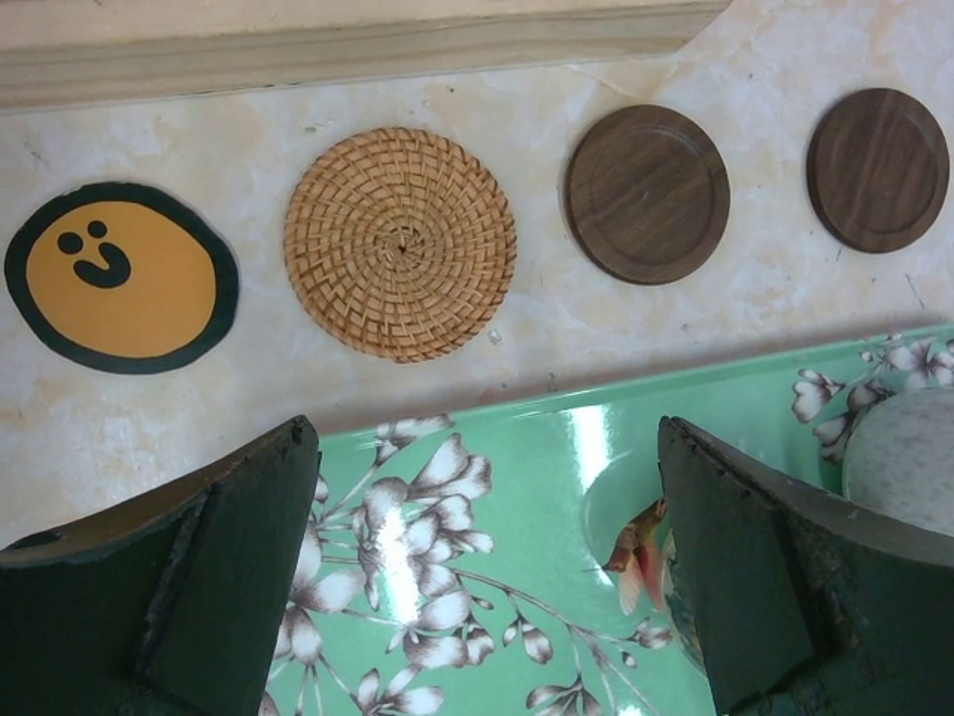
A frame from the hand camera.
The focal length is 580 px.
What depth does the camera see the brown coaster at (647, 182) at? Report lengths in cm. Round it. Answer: 29 centimetres
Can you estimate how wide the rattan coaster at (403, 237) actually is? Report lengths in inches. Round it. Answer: 4 inches
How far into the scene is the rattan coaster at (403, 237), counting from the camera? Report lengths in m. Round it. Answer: 0.27 metres
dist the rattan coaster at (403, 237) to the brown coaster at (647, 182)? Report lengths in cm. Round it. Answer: 13 centimetres
